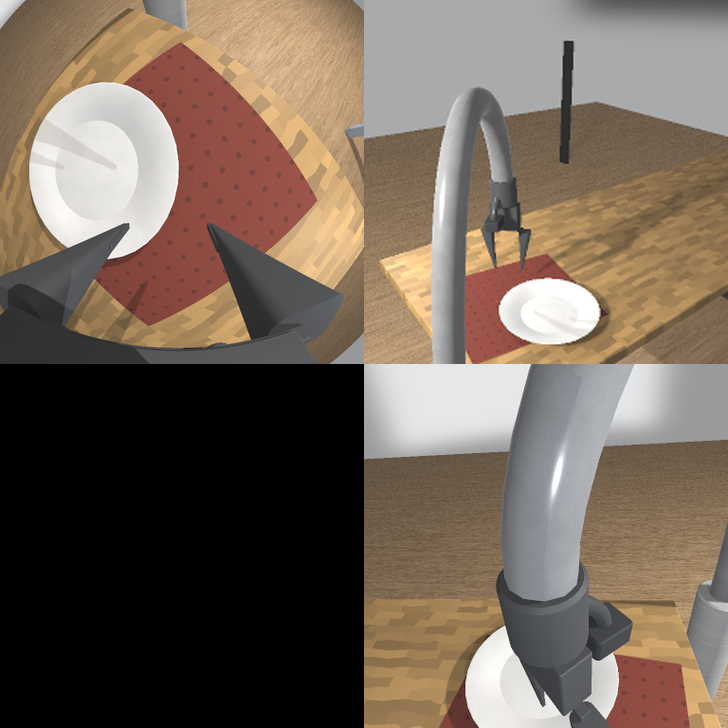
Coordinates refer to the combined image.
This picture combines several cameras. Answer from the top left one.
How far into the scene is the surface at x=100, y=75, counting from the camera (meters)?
0.208 meters.
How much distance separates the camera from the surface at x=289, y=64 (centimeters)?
97.6 centimeters.
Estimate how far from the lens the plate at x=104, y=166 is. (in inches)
8.3 inches.
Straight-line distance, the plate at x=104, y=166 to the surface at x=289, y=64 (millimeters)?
1495 millimeters.
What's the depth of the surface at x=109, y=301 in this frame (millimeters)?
228 millimeters.
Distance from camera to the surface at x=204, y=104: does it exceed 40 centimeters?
No.
